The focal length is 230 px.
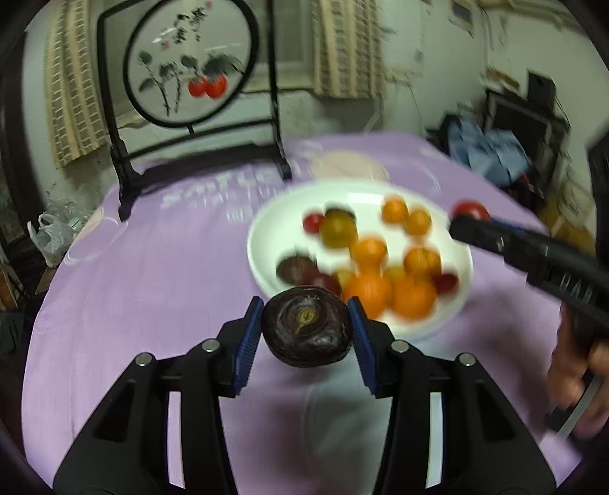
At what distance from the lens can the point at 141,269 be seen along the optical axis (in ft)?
0.838

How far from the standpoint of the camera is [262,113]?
949 mm

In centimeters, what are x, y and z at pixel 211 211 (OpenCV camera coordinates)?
(-14.6, -4.8, 34.6)

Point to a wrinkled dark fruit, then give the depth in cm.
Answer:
[306, 332], 10.2 cm

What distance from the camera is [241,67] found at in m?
0.304

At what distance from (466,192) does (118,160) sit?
70.2cm

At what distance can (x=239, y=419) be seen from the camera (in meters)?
0.137

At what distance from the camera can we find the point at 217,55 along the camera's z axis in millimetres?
285

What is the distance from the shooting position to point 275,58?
33.7 cm

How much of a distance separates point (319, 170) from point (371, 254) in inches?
10.51

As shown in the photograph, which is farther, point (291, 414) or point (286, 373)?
point (286, 373)

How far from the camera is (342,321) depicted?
10.5 cm

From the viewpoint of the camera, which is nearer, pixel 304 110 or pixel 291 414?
pixel 291 414

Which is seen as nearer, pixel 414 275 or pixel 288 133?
pixel 414 275

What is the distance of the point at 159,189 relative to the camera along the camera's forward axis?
16.99 inches

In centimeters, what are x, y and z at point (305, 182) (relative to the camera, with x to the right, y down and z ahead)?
(0.2, -11.0, 42.2)

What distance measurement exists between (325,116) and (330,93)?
22.9 centimetres

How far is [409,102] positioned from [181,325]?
140.9 cm
